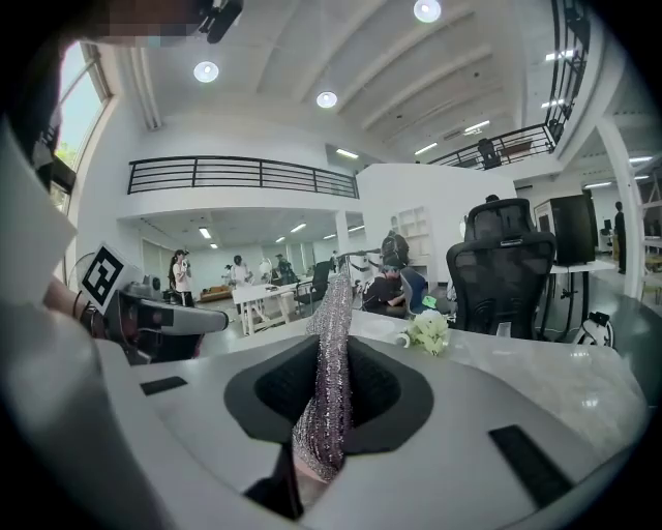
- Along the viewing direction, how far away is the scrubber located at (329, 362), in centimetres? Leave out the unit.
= 9
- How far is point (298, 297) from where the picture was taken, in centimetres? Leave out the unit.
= 266
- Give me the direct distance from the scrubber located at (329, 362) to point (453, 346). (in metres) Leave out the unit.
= 0.49
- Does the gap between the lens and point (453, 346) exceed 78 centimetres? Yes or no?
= No
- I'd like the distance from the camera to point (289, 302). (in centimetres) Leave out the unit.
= 291
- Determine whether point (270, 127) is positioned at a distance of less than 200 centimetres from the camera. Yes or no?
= No
